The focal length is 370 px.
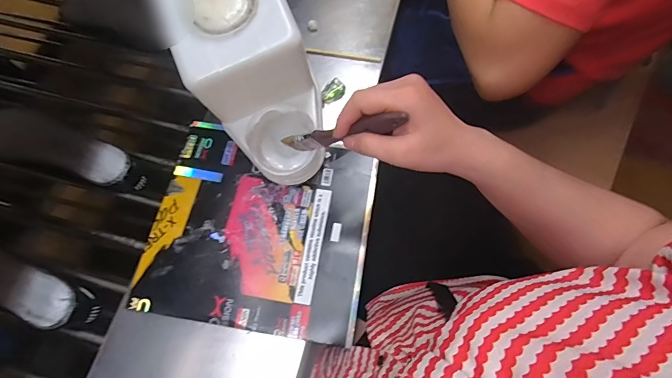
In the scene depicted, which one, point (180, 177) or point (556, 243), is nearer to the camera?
point (556, 243)

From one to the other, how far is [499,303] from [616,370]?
0.081 meters

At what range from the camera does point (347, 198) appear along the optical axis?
513 millimetres

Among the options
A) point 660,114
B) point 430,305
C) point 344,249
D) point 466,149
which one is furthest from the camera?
point 660,114

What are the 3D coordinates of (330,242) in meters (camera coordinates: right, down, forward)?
(-0.007, 0.070, 0.489)

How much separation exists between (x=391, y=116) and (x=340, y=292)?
249mm

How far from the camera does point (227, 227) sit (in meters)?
0.498

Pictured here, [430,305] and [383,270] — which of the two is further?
[383,270]

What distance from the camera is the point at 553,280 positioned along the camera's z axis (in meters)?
0.281

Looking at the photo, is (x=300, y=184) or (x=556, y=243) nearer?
(x=556, y=243)

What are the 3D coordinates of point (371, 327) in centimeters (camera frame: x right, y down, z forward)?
(4.3, 17.1, 46.2)

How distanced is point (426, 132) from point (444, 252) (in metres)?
0.411

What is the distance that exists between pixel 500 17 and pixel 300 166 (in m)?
0.276

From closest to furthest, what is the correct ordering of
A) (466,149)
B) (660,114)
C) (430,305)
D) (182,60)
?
(466,149), (182,60), (430,305), (660,114)

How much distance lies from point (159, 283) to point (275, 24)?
1.112ft

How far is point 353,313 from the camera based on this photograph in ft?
1.501

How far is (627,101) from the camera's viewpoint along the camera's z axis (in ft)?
2.272

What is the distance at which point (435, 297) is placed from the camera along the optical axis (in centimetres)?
44.7

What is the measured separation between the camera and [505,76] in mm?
382

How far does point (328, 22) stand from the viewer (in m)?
0.628

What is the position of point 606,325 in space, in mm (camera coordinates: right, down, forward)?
(157, 79, 217)

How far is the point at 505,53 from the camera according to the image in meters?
0.367

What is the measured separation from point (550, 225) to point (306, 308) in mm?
287
